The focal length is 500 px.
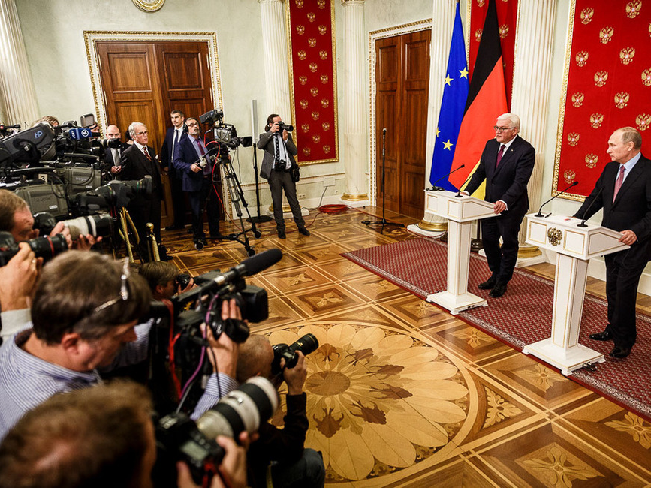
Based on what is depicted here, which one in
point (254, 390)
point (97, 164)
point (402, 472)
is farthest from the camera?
point (97, 164)

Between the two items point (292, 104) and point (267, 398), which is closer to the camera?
point (267, 398)

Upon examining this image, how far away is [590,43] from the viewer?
13.4ft

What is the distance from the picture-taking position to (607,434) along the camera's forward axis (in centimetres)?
241

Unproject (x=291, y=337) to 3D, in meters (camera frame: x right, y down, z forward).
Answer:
(-0.24, 0.65, 3.47)

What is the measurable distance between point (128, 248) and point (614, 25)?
4.03 metres

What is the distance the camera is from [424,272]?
465 cm

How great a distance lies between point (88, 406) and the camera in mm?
730

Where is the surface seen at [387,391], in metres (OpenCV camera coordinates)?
(0.35, 0.84, 2.83)

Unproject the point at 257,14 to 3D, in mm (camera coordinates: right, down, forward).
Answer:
(-887, -2982, 6463)

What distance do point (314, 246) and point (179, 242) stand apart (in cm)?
168

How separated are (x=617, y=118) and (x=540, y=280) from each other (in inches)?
57.5

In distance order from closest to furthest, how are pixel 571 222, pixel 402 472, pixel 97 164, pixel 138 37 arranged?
pixel 402 472 < pixel 571 222 < pixel 97 164 < pixel 138 37

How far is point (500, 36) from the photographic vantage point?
4.76 meters

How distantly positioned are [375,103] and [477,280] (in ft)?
11.9

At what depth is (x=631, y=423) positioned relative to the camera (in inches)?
98.1

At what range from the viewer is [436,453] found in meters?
2.33

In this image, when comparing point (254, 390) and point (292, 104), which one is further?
point (292, 104)

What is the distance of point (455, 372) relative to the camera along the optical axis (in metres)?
3.00

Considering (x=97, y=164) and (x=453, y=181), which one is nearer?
(x=97, y=164)

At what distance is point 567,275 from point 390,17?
4759mm

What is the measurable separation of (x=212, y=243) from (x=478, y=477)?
431 centimetres

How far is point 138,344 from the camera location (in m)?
1.47
